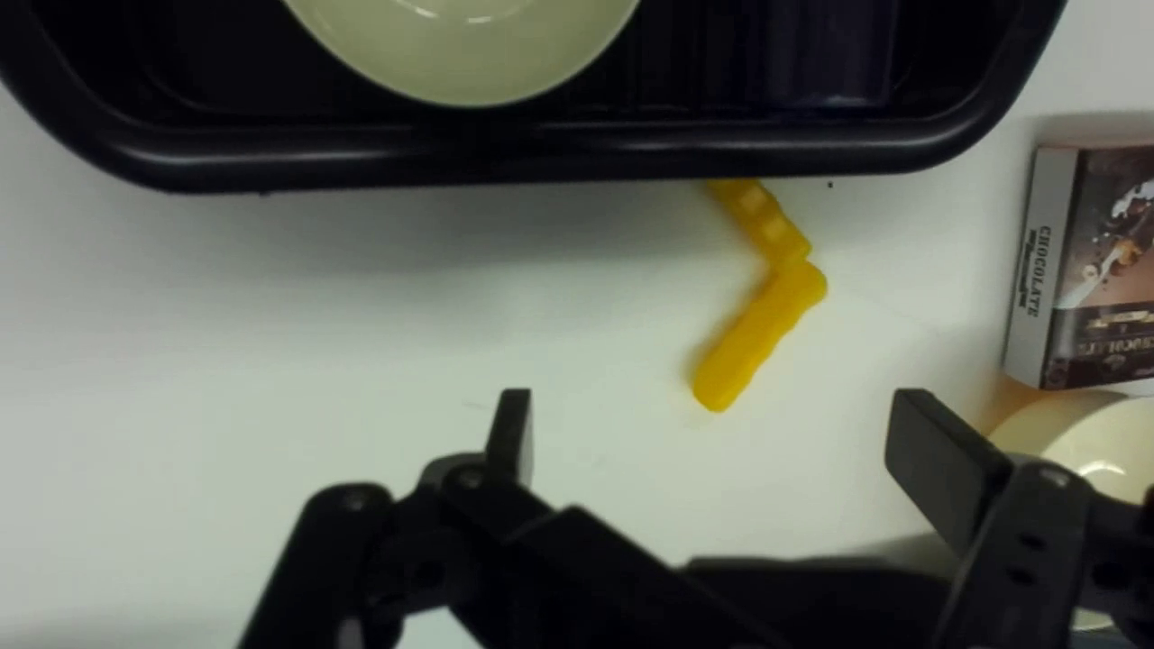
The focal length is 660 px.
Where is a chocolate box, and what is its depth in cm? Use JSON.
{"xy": [1101, 271], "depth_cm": 19.5}
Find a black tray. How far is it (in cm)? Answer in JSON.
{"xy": [486, 162], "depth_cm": 15.1}
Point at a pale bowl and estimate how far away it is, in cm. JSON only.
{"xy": [468, 54], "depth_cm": 15.1}
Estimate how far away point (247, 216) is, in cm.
17.3
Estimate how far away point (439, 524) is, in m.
0.11
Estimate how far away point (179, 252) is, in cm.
17.3
